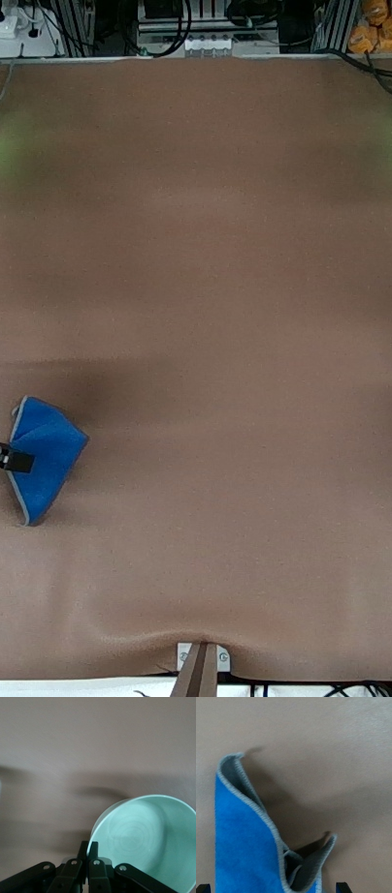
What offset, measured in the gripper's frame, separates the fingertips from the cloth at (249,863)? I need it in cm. Left 2.7 cm / up 0.3 cm / forward 4.1 cm.
